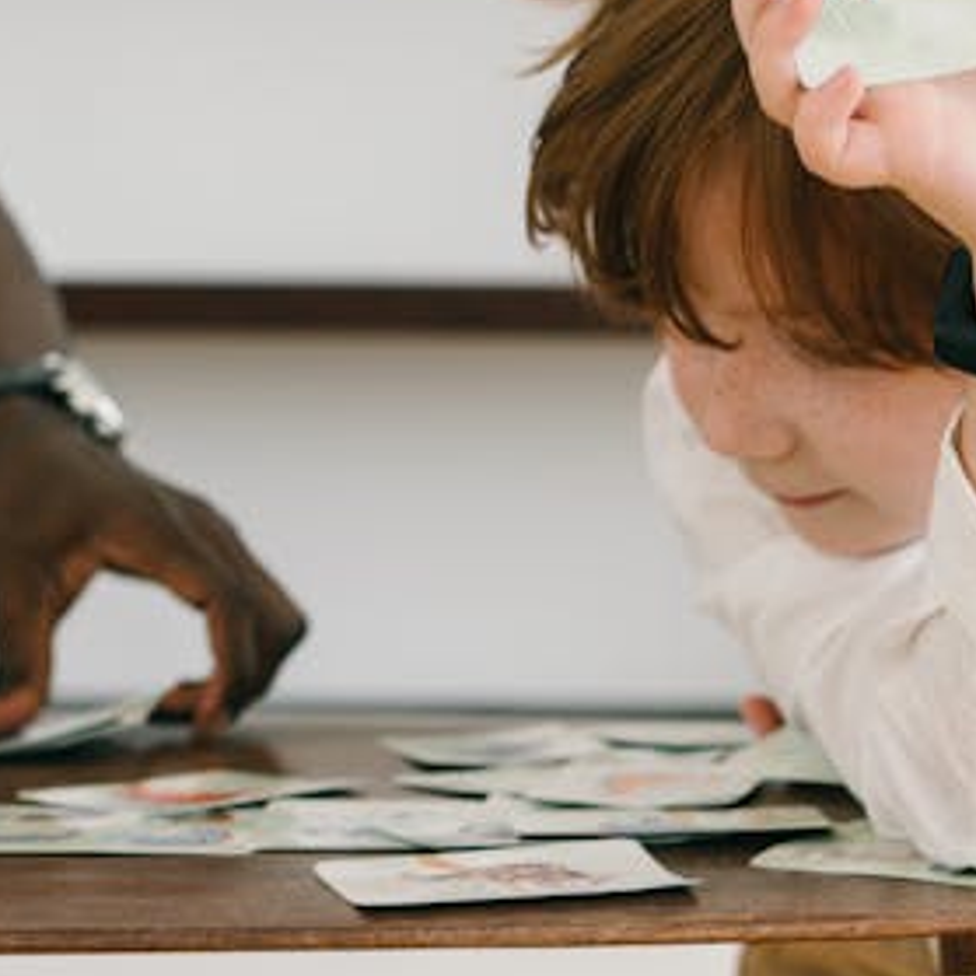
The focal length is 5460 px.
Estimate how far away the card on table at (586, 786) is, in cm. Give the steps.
Edge pixels: (410, 781), (761, 781)
Real size: about 10.3 cm
Apparent size = 761 - 410 = 351 px
Depth = focal length * real size / apparent size = 5460 * 10.3 / 351 = 160.2 cm
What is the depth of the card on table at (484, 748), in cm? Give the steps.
Edge pixels: (398, 758), (601, 736)
Real size: about 6.5 cm
Apparent size = sqrt((601 - 398)^2 + (758 - 736)^2) = 204 px
Depth = focal length * real size / apparent size = 5460 * 6.5 / 204 = 174.0 cm
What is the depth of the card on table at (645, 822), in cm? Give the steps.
Edge pixels: (509, 824), (835, 822)
Real size: about 9.0 cm
Apparent size = sqrt((835 - 509)^2 + (824 - 822)^2) = 326 px
Depth = focal length * real size / apparent size = 5460 * 9.0 / 326 = 150.7 cm
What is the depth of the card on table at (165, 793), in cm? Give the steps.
Edge pixels: (23, 791), (352, 791)
Real size: about 9.6 cm
Apparent size = 352 - 23 = 329 px
Depth = focal length * real size / apparent size = 5460 * 9.6 / 329 = 159.3 cm
